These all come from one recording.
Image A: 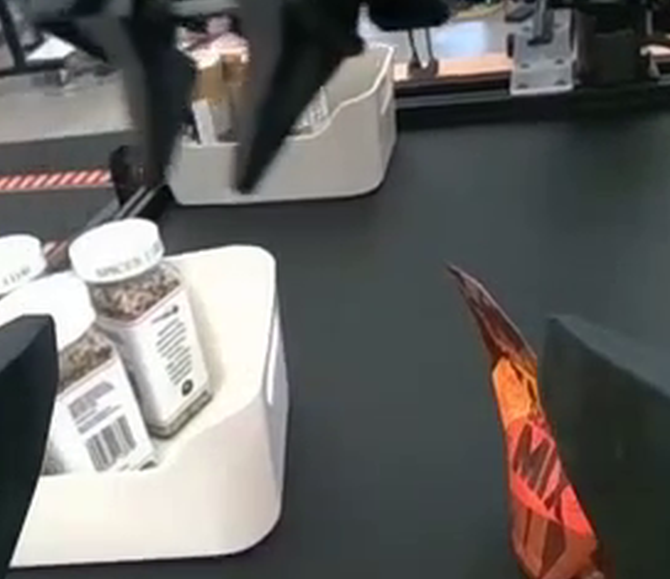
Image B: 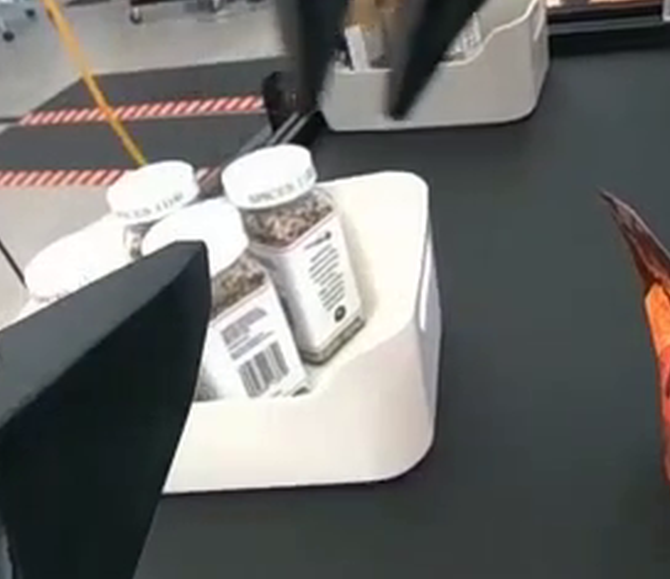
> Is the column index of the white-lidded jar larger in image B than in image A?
Yes
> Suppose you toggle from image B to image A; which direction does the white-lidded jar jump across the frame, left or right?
Left
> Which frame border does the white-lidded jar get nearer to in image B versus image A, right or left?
Right
